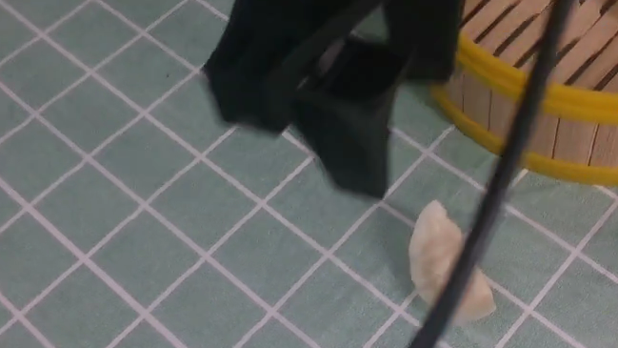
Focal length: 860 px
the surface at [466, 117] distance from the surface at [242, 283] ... 15.0 centimeters
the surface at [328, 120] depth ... 25.3 centimeters
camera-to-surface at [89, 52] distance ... 55.9 centimeters
